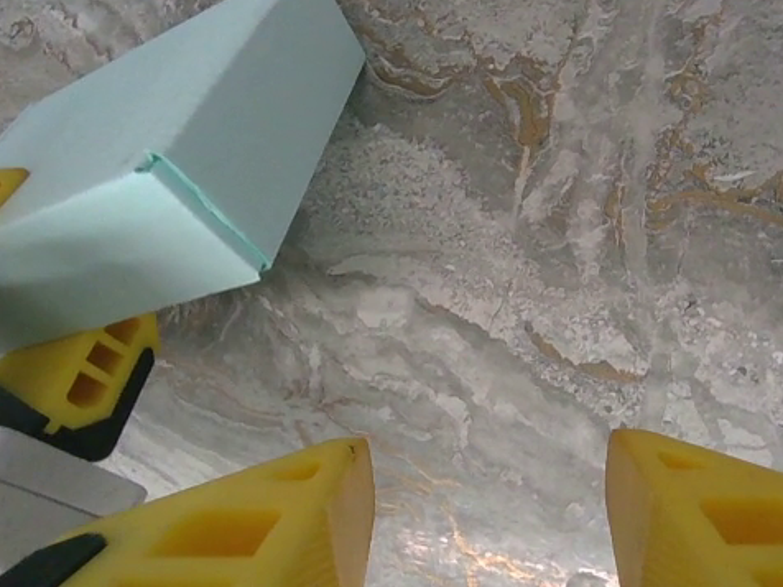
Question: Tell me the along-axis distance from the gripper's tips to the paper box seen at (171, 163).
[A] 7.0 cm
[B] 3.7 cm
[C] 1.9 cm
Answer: [A] 7.0 cm

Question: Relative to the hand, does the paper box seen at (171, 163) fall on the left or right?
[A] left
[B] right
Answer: [A] left

